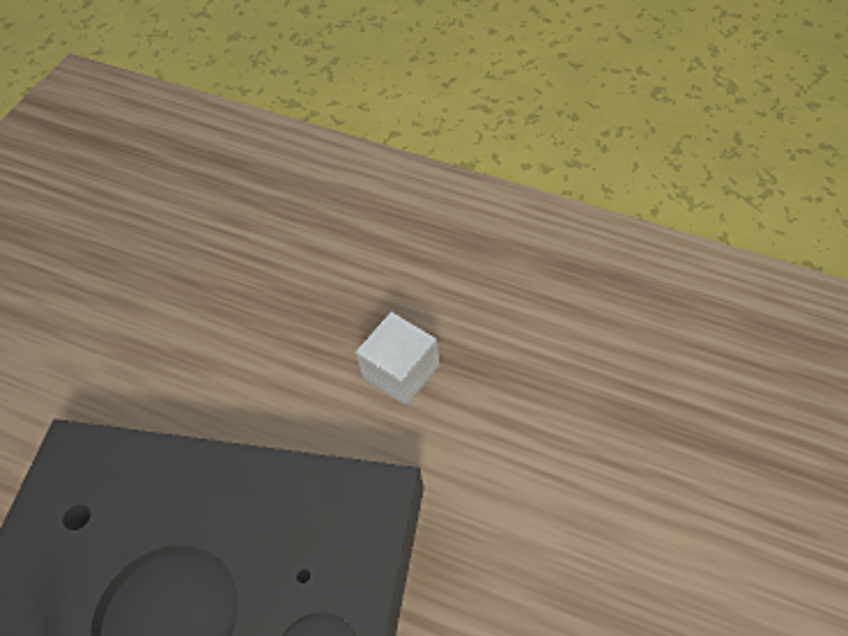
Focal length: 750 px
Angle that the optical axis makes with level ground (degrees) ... 57
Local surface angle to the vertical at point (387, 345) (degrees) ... 90
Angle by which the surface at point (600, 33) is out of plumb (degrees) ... 90
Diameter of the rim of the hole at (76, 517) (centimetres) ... 1
